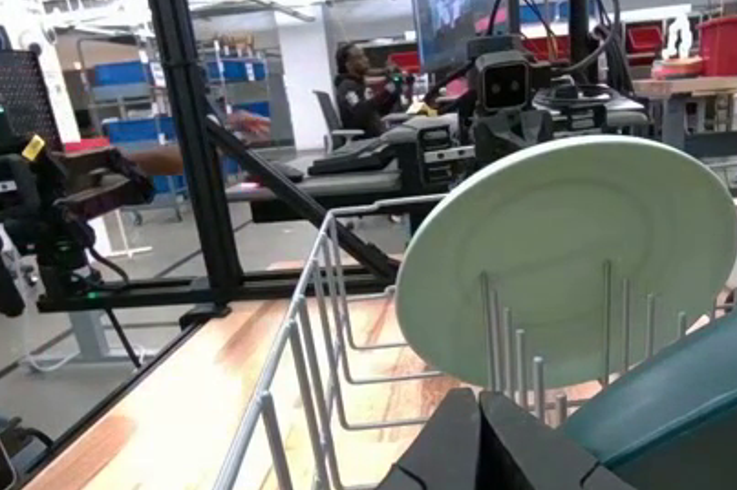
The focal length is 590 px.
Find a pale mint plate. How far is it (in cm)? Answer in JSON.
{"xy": [586, 202], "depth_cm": 34.0}
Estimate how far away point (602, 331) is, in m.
0.416
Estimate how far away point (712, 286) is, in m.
0.373
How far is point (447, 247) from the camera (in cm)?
35.2
